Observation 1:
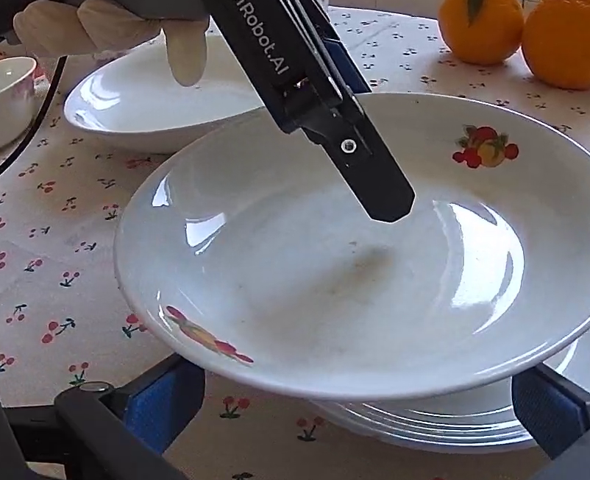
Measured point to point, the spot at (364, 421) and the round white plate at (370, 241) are 5.8 centimeters apart.
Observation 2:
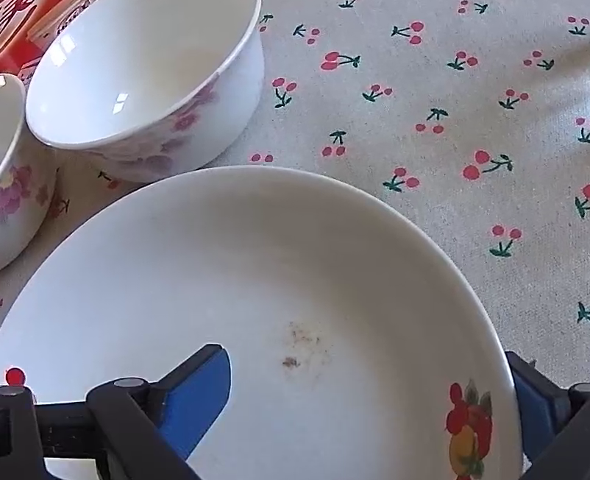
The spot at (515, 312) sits 16.3 centimeters from the camera.
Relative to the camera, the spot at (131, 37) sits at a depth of 24.7 centimeters.
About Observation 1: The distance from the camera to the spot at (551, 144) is 18.5 centimeters.
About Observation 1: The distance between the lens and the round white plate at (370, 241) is 17.8 centimeters.
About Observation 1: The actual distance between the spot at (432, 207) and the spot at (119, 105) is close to 31.1 centimeters.
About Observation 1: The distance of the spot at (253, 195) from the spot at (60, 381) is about 12.0 centimeters.
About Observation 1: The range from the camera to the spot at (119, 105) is 41.7 centimeters.
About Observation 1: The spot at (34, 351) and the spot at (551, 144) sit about 23.9 centimeters from each other.
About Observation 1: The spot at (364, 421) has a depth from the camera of 16.5 centimeters.
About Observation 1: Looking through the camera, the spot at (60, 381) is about 21.9 centimeters away.
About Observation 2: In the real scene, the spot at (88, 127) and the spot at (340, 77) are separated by 11.7 centimeters, point to point.
